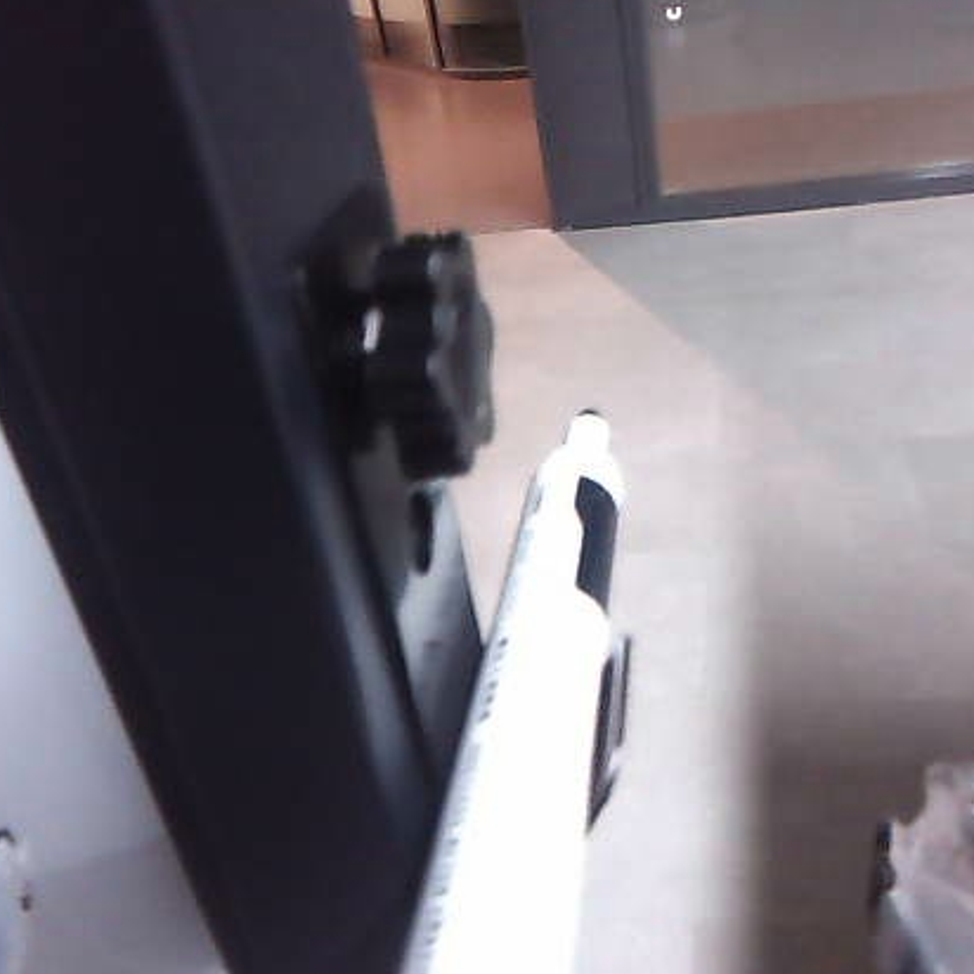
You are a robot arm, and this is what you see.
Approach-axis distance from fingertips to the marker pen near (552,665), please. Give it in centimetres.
3.4
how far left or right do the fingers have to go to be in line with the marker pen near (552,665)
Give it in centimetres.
right 0.8
